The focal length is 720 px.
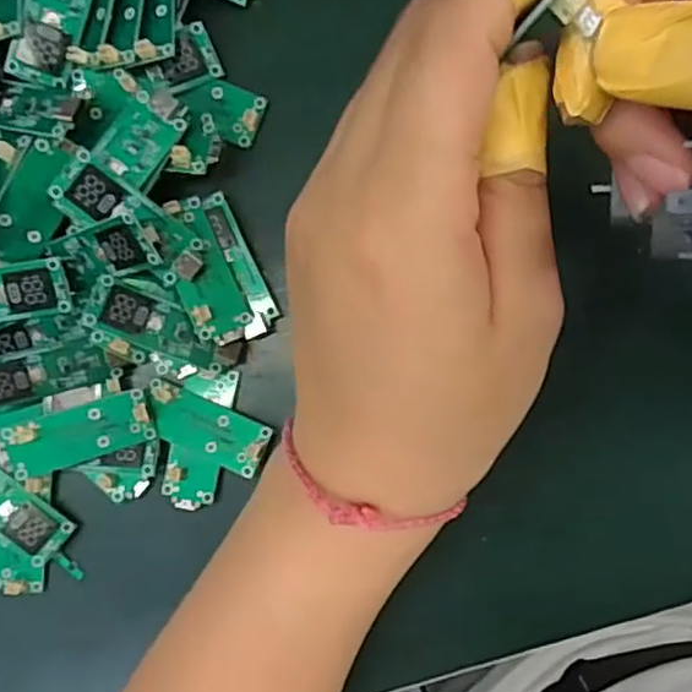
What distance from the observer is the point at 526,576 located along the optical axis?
245 millimetres

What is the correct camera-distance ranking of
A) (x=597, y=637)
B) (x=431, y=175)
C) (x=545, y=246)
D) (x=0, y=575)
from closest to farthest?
(x=431, y=175)
(x=545, y=246)
(x=0, y=575)
(x=597, y=637)

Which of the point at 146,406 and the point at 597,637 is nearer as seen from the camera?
the point at 146,406

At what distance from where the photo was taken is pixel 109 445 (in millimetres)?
254

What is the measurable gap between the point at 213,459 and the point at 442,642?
10.0cm

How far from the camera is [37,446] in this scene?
0.828ft

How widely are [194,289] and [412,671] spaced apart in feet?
0.48

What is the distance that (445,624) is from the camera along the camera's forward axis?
238 mm

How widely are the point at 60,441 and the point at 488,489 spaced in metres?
0.15

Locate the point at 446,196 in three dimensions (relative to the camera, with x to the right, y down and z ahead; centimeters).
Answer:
(1.8, -2.7, 13.1)

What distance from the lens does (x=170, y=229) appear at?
0.24 metres

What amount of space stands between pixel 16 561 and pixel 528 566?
0.598 feet

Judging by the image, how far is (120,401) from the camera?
0.26 metres

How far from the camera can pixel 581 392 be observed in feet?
0.81

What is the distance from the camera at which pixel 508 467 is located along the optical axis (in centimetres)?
24.8

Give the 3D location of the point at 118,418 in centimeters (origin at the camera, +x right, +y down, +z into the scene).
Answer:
(-7.9, 2.5, 25.5)

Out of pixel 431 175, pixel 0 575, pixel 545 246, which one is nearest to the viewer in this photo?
pixel 431 175

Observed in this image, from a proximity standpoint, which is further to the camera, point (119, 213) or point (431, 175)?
point (119, 213)

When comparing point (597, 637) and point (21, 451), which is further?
point (597, 637)

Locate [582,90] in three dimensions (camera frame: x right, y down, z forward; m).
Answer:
(0.045, -0.049, 0.137)

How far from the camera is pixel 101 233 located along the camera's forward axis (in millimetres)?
237

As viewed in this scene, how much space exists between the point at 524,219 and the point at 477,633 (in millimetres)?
155

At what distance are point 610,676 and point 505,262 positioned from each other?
248mm
